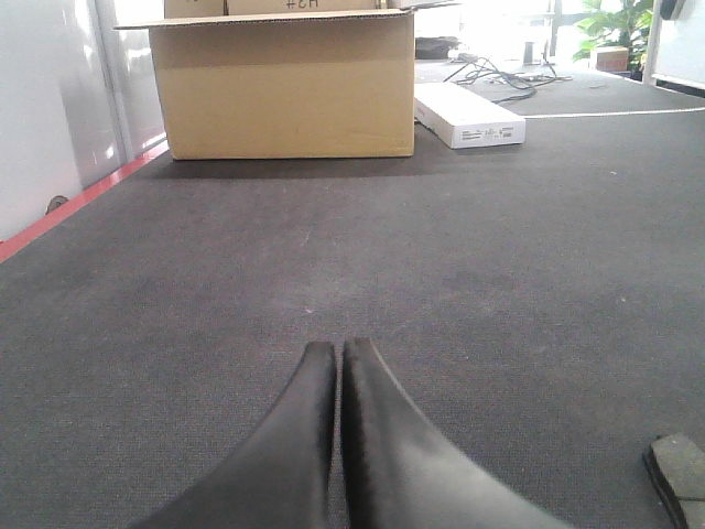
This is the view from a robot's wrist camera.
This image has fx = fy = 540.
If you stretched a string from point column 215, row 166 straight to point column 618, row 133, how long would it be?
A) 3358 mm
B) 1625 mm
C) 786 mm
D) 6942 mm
C
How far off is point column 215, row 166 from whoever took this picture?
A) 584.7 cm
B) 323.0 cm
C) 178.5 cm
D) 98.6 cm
D
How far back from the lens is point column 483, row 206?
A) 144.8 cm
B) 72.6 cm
B
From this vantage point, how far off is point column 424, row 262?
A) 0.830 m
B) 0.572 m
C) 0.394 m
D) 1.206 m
B
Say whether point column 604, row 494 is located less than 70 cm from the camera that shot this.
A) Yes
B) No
A
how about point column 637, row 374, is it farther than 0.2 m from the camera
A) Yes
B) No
A
